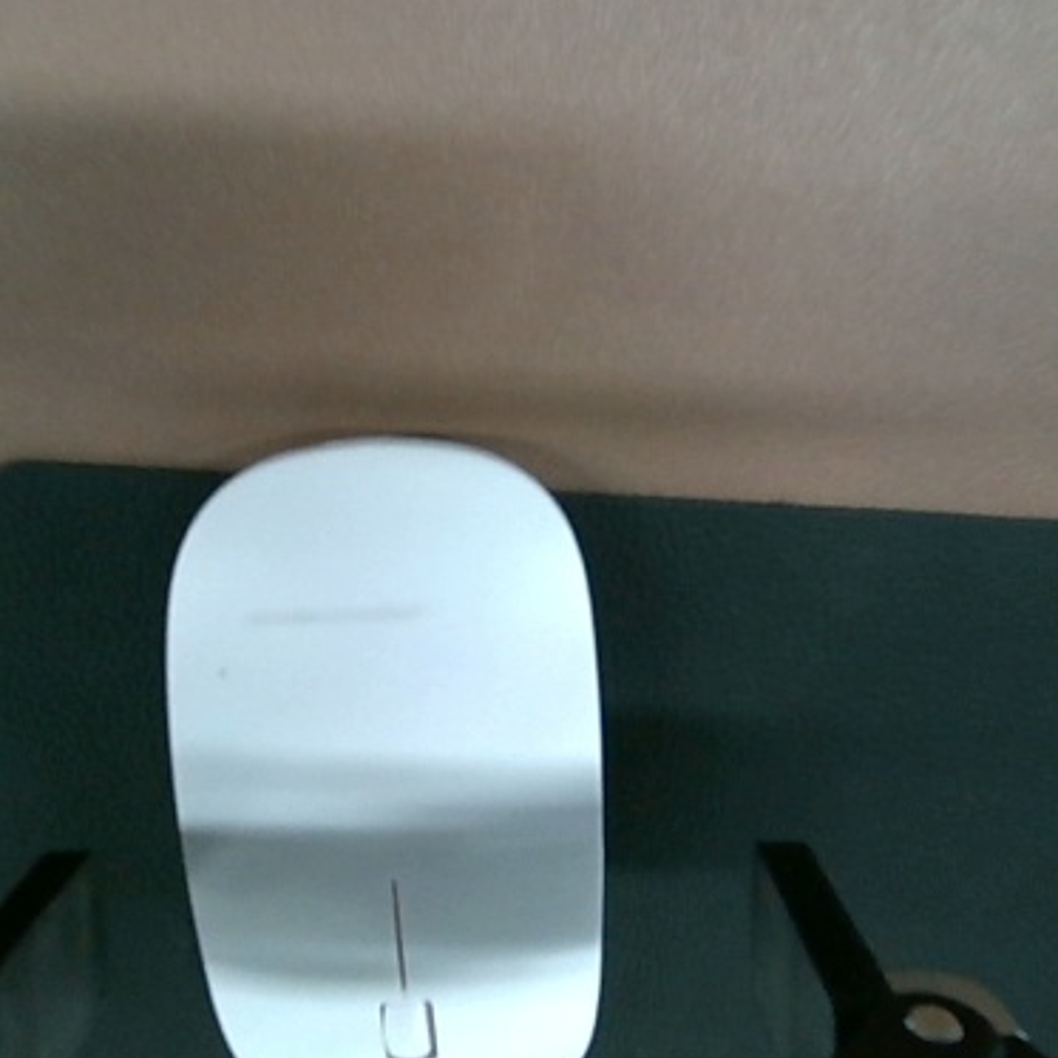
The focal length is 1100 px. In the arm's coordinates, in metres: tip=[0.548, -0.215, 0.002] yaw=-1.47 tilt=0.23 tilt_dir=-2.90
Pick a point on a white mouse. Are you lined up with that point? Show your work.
White mouse: at (390, 750)
Going straight down, the gripper lands at: (433, 867)
Error right in the picture ≈ -0.005 m
Error up in the picture ≈ 0.023 m
Picture right, in the arm's axes = (cos(yaw), sin(yaw)) = (cos(-1.47), sin(-1.47)) = (0.101, -0.995)
Picture up, in the arm's axes = (-sin(yaw), cos(yaw)) = (0.995, 0.101)
Move = error right · picture right + error up · picture up = -0.005 · (0.101, -0.995) + 0.023 · (0.995, 0.101) = (0.022, 0.007) m
Target = tip + move = (0.548, -0.215) + (0.022, 0.007) = (0.570, -0.208) m
Length of the move = √(0.022² + 0.007²) = 0.023 m
Lined up (within 0.02 m)? 0.023 ≥ 0.02, so no
